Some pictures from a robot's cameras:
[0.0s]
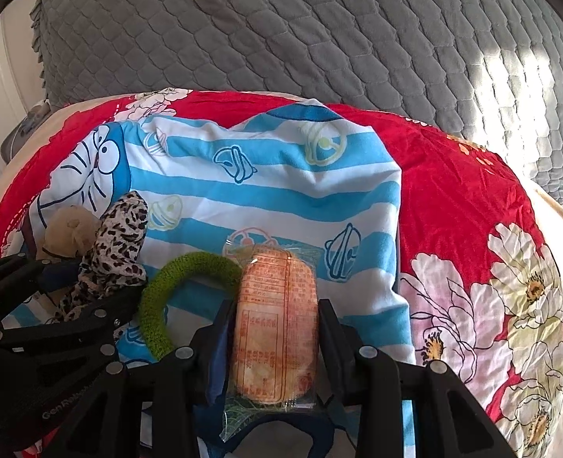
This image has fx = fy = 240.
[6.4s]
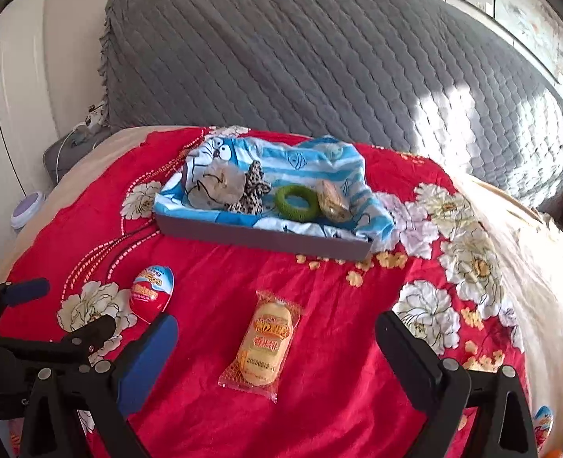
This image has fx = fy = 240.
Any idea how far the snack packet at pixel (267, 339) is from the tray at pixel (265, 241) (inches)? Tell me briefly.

About 5.1 in.

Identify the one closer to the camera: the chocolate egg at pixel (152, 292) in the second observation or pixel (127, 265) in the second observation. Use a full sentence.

The chocolate egg at pixel (152, 292) in the second observation is closest.

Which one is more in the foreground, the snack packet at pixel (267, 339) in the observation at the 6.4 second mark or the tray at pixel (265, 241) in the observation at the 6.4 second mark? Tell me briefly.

Pretty sure it's the snack packet.

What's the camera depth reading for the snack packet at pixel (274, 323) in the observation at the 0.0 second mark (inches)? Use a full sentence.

The snack packet at pixel (274, 323) in the observation at the 0.0 second mark sits about 3.7 in away.

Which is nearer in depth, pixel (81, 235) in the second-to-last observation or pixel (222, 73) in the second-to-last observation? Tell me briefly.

Looks like pixel (81, 235) in the second-to-last observation.

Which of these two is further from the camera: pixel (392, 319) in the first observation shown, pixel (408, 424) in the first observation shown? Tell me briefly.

Pixel (392, 319) in the first observation shown is farther.

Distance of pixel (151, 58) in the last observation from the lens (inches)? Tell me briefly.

It's roughly 20.4 in from the lens.

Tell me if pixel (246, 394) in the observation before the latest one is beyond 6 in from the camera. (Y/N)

N

